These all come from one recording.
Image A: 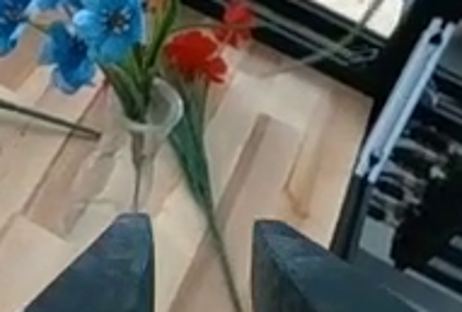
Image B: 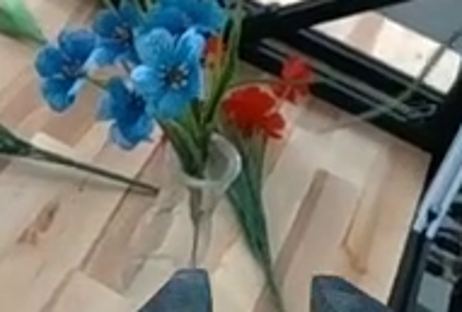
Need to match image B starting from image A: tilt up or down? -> up
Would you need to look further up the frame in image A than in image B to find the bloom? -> yes
